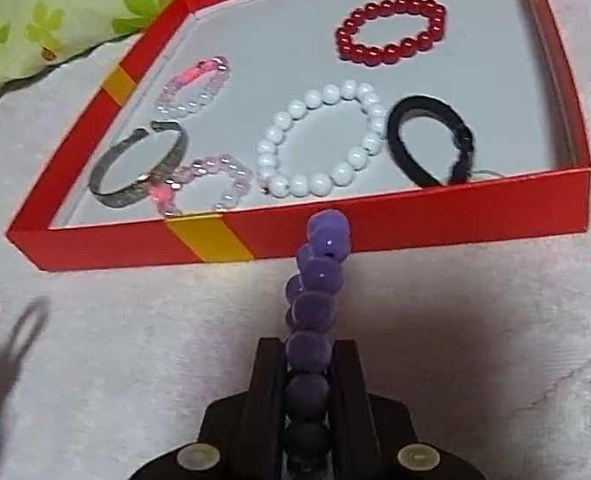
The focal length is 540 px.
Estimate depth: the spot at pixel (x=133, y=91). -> about 350mm
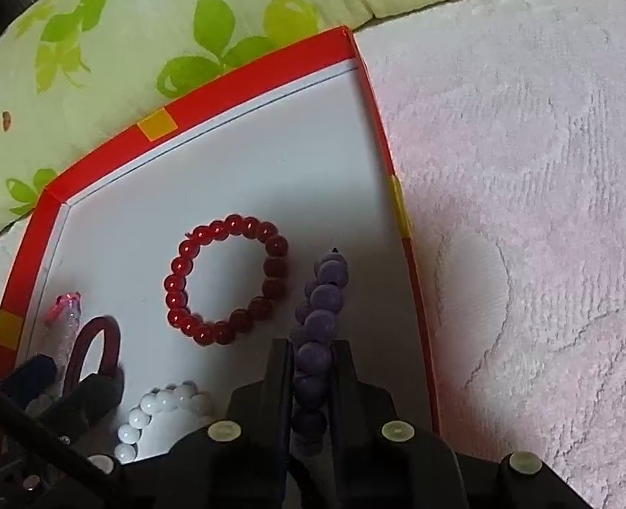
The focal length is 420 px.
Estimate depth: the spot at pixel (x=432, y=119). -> about 188mm
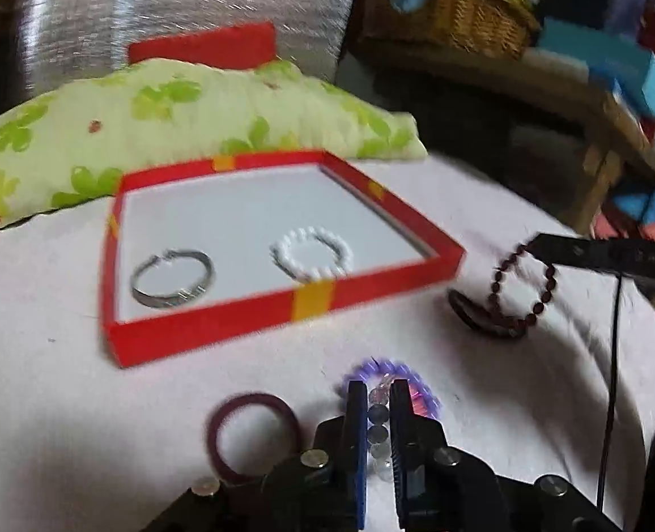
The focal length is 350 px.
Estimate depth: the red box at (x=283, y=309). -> about 208mm
